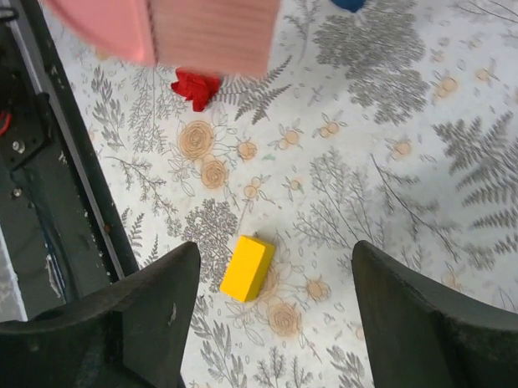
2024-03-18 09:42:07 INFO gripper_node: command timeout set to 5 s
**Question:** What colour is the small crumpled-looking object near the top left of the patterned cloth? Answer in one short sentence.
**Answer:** It is red.

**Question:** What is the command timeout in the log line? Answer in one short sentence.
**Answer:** The command timeout is 5 s.

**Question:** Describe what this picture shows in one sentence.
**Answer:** A gripper's two fingers reach over a cloth printed with leaves and flowers, where a small block and a few other objects lie, with a blurry pink object close to the camera at the top.

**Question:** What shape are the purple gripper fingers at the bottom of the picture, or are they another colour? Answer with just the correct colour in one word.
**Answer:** Black

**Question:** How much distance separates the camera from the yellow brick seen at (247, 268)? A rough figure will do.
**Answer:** ~0.29 m

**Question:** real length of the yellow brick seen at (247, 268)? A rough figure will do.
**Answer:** ~0.05 m

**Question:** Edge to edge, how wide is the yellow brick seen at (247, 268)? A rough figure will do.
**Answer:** ~0.03 m

